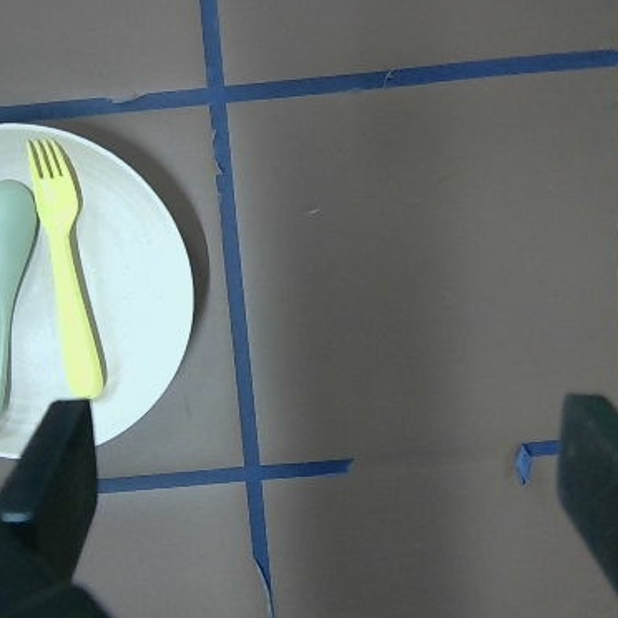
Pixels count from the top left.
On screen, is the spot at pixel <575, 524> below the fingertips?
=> Yes.
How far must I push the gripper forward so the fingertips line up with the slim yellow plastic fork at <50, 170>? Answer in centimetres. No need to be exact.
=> 29 centimetres in the pointing direction.
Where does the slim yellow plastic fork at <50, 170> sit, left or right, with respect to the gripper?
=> My answer: left.
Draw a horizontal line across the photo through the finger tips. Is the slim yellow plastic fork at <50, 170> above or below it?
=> In the photo, the slim yellow plastic fork at <50, 170> is above the finger tips.
